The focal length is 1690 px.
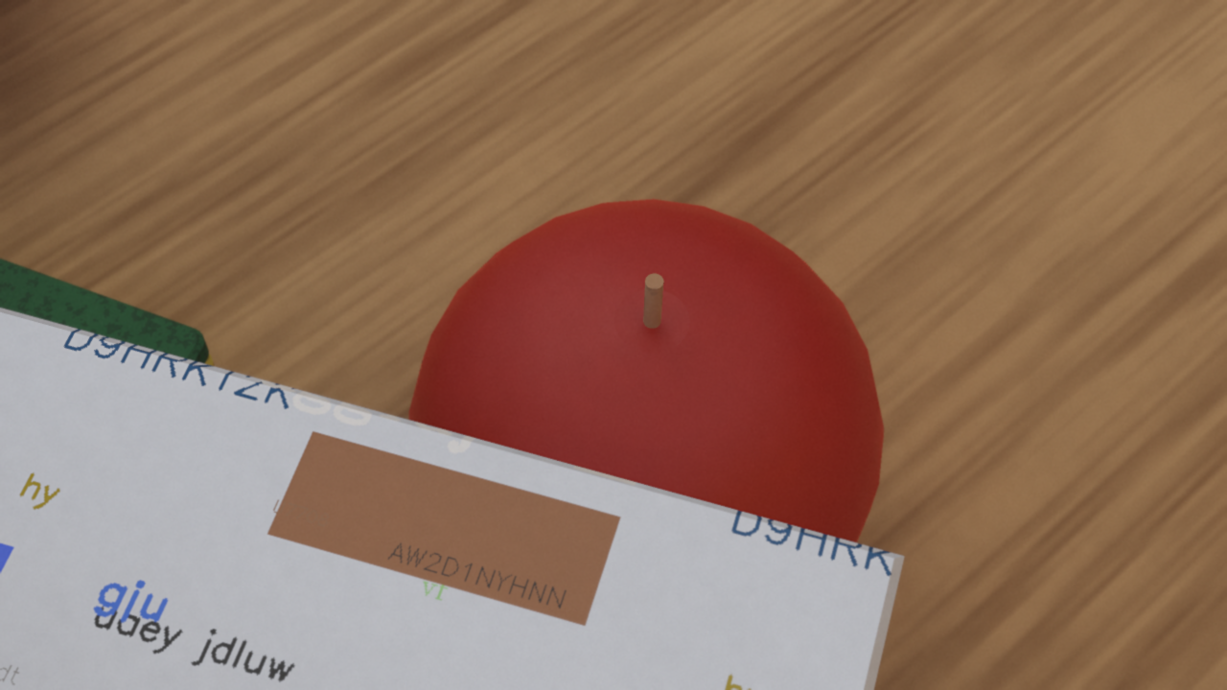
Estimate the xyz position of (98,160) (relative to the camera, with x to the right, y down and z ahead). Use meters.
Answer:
(-0.102, -0.037, 0.335)

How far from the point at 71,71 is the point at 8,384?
223mm

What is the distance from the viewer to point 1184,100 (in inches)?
13.64

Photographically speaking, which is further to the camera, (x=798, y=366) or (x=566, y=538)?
(x=798, y=366)

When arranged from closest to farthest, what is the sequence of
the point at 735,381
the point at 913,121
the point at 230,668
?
the point at 230,668 < the point at 735,381 < the point at 913,121

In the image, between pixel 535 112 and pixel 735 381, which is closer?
pixel 735 381

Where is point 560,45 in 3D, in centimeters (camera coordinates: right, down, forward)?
(-1.1, -6.2, 35.2)

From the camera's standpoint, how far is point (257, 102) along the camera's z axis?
0.343 metres

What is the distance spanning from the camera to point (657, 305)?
232mm

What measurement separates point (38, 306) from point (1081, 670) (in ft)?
0.609

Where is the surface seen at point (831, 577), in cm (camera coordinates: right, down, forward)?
(1.7, 1.8, 13.3)

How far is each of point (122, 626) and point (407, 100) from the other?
22.5cm

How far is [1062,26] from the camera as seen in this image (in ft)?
1.169

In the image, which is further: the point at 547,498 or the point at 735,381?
the point at 735,381

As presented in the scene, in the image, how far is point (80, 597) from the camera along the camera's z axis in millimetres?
132

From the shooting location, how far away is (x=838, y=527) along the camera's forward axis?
246 millimetres

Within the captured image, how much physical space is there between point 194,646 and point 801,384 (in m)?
0.125

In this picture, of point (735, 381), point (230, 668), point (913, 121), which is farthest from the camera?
point (913, 121)

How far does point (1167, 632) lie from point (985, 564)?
0.104 ft

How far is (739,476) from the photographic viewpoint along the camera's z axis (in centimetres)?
23.3

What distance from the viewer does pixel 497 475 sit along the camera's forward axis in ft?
0.451

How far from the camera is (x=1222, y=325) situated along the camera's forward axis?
0.319 metres
